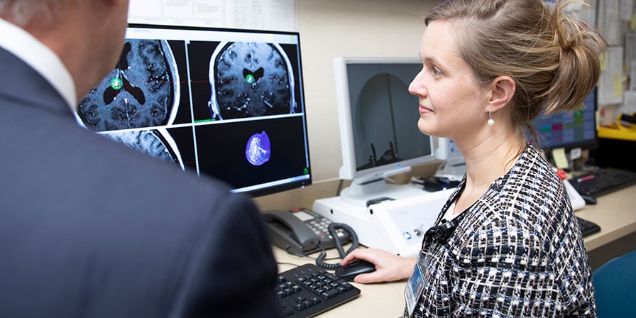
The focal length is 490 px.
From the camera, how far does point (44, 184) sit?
39 centimetres

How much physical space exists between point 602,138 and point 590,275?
6.94 ft

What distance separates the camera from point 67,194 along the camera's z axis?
0.39 m

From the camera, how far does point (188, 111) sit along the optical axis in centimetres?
129

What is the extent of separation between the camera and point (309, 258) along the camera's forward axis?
1.39 m

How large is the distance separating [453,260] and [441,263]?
36mm

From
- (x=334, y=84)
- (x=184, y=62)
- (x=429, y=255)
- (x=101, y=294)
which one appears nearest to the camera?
(x=101, y=294)

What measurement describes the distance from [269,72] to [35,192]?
1093 mm

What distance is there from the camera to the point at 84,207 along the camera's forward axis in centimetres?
39

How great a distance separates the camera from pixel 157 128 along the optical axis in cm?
125

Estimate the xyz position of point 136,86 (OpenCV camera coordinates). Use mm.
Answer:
(-448, -180, 1212)

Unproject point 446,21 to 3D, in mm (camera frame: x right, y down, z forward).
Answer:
(287, -306, 1099)

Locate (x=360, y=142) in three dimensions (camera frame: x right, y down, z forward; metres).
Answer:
(0.14, -0.06, 1.63)

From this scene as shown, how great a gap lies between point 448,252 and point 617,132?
2.25m

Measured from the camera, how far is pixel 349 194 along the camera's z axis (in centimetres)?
170

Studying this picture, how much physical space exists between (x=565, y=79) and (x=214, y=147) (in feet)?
2.85

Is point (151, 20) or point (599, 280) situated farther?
point (151, 20)

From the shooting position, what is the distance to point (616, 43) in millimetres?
3096

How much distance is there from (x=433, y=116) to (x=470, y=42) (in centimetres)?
18

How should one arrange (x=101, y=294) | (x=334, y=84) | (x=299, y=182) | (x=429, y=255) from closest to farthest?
(x=101, y=294) → (x=429, y=255) → (x=299, y=182) → (x=334, y=84)

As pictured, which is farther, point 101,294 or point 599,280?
point 599,280

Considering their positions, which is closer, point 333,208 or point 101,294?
point 101,294

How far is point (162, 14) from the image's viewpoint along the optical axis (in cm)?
151
